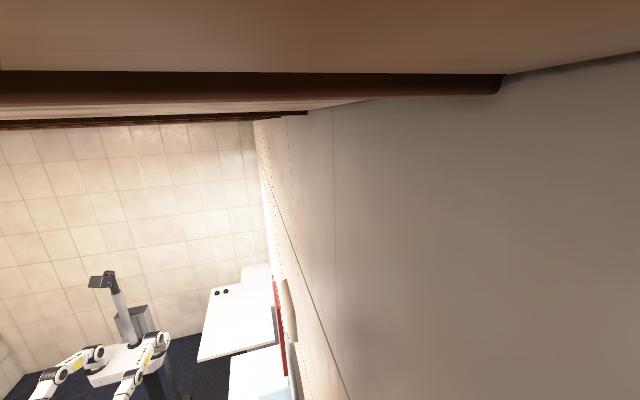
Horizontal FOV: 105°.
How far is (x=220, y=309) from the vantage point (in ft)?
7.852

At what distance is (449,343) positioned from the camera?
0.326ft

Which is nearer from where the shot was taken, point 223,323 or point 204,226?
point 223,323

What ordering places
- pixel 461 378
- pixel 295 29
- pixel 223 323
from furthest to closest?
pixel 223 323 → pixel 461 378 → pixel 295 29

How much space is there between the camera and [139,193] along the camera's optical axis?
99.66 inches

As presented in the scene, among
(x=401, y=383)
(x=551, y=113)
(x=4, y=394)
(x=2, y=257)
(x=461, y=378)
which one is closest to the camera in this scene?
(x=551, y=113)

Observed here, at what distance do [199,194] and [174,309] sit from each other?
4.954 ft

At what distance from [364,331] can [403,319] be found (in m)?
0.070

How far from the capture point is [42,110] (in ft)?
0.411

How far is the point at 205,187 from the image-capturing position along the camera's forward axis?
2.692 m

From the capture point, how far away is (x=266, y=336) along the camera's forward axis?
2.073 metres

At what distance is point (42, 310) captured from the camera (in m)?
2.602

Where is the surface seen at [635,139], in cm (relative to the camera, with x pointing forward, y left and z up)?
(4.5, -5.8, 1.1)

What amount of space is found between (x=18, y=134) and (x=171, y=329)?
2508 millimetres

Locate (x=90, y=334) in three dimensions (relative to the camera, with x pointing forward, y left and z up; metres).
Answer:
(2.815, 2.637, -1.545)

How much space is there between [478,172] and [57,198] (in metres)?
3.431

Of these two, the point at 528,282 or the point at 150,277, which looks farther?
the point at 150,277

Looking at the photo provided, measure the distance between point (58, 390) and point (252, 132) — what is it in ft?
11.103

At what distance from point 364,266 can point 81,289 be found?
3711 millimetres

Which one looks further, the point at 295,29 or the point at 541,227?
the point at 541,227

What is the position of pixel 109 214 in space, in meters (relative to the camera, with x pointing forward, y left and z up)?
(2.512, 2.159, -0.149)

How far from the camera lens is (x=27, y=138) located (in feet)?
7.096

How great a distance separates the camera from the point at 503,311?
7.5cm
